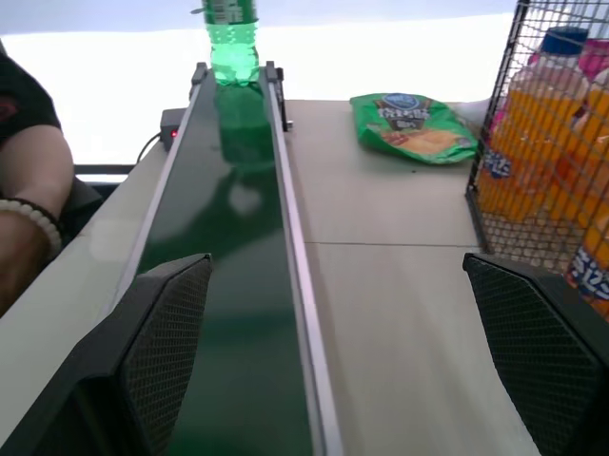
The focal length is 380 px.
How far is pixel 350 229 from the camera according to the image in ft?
1.131

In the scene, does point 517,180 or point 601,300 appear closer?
point 601,300

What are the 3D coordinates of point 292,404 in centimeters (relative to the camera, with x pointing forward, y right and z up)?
(14.3, -0.4, -6.7)

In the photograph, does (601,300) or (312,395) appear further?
(601,300)

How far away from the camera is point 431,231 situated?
13.40 inches

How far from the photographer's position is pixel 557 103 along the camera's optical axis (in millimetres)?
279

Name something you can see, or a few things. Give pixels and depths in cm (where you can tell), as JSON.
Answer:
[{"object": "green chip bag", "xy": [414, 124], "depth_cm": 48.5}, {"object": "dark-green belt", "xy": [229, 286]}, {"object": "bottle", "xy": [230, 43], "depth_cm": 44.9}]

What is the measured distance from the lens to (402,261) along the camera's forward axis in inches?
12.22

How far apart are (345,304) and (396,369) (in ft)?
0.196

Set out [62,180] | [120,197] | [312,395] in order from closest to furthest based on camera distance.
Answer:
1. [312,395]
2. [120,197]
3. [62,180]

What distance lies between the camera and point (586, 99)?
10.19 inches

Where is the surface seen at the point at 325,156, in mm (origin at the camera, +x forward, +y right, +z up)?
(455, 28, 89)

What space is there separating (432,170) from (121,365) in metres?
0.420

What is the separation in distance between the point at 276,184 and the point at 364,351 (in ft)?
0.429

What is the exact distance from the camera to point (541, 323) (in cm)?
7.0

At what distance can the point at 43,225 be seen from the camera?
380 mm

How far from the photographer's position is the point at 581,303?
69 mm

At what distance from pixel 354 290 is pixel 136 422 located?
0.773 feet
